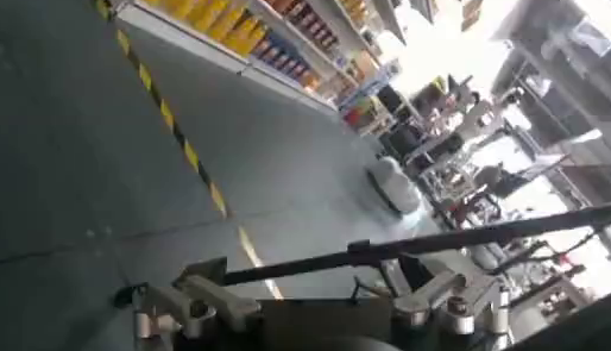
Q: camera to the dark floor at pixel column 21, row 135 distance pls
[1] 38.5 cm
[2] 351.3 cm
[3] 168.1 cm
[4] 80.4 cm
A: [4] 80.4 cm
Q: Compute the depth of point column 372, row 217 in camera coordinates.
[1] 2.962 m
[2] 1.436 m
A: [1] 2.962 m
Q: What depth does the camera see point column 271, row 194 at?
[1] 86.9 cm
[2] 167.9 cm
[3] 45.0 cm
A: [2] 167.9 cm
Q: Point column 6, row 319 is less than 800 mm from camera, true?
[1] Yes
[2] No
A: [1] Yes
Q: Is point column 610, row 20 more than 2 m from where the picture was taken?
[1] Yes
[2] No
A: [1] Yes
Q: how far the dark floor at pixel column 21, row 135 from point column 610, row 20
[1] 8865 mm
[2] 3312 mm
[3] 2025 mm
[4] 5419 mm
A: [4] 5419 mm
